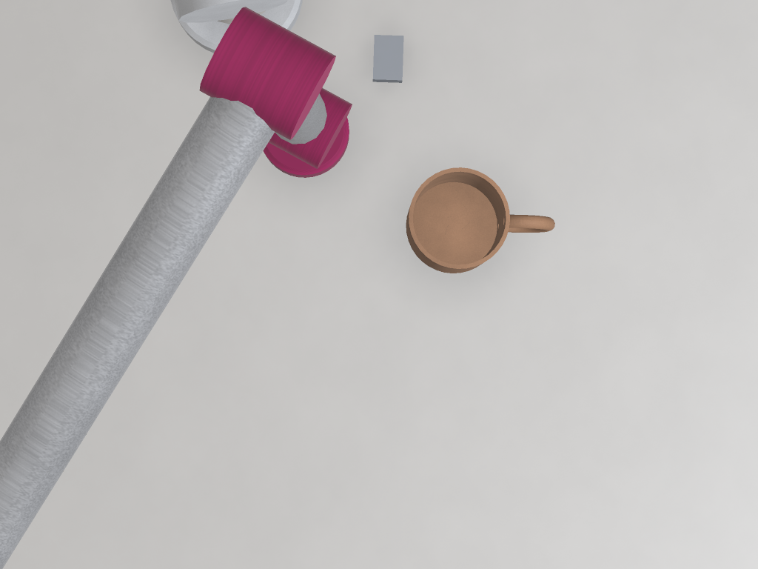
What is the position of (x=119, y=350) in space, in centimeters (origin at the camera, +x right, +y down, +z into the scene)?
(-14.7, 3.8, 131.6)

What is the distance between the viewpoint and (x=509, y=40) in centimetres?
179.5

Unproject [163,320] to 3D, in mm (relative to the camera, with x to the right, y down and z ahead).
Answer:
(-166, 28, 1789)

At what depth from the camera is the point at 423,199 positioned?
1.788 metres

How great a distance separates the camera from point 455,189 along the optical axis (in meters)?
1.788

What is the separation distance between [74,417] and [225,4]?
1.197ft

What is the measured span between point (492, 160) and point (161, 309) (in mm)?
532

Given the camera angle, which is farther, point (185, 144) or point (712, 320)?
point (712, 320)

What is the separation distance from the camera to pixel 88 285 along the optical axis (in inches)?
70.43

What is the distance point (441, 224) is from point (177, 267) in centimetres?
51.3

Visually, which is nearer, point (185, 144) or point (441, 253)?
point (185, 144)

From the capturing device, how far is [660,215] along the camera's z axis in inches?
70.58

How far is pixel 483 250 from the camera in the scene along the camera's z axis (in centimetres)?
178.7

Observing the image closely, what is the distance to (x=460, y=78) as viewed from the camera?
1794 mm

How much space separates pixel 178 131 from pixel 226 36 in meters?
0.541

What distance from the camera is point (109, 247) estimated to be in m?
1.790
